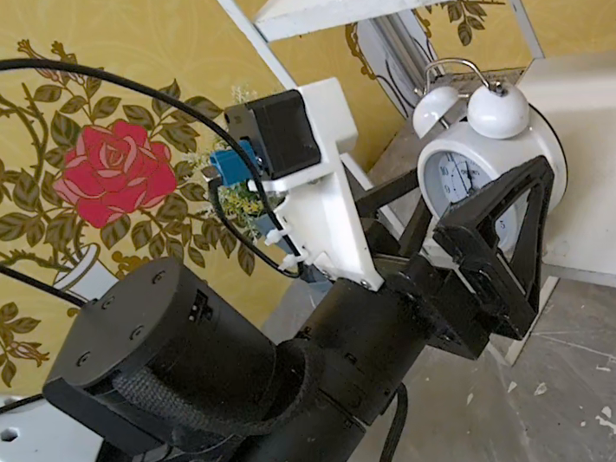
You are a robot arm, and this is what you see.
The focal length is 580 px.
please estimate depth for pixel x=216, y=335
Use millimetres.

232 mm

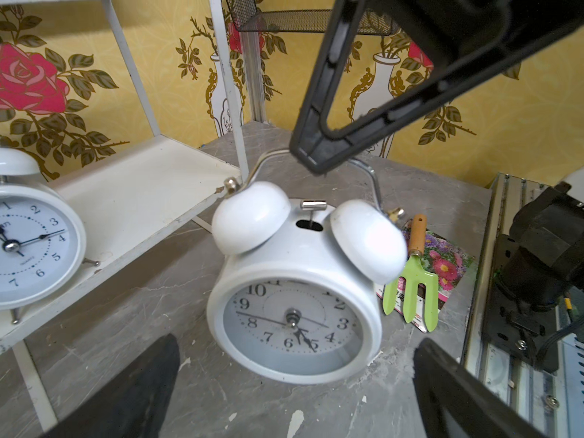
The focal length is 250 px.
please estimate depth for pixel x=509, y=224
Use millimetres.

441 mm

